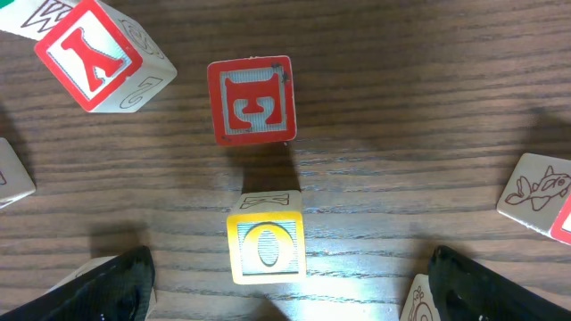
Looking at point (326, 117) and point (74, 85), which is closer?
point (74, 85)

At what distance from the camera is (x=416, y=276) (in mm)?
143

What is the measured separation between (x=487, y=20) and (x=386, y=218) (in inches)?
3.83

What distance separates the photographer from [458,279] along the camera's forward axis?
0.248 feet

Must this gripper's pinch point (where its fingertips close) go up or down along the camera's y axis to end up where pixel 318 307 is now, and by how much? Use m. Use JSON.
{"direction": "down", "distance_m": 0.041}

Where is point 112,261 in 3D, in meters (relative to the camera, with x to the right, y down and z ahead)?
(-0.048, 0.028, 0.079)

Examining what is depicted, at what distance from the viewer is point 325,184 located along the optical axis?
138 mm

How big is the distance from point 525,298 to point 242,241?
0.08 m

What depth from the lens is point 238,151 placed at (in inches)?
5.39

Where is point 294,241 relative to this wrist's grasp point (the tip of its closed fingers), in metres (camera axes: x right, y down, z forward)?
(0.004, -0.003, 0.015)

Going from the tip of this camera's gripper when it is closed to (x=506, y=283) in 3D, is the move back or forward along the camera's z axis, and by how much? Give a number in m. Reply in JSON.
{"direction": "back", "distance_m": 0.029}

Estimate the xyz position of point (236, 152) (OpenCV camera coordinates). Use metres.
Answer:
(-0.024, -0.004, 0.137)

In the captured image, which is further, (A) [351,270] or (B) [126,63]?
(A) [351,270]

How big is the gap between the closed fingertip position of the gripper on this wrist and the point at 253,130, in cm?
4.7

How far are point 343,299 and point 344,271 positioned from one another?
0.01 meters

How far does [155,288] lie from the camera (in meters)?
0.15

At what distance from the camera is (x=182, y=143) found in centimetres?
13.7

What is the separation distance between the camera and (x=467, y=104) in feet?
0.42

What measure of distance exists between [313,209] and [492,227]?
0.09 m

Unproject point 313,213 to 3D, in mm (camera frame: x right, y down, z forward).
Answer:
(13, 25, 140)

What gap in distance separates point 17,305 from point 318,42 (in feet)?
0.68

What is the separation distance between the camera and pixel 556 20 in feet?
0.40

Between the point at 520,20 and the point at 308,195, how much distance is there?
119 mm

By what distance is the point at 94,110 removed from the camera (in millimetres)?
108
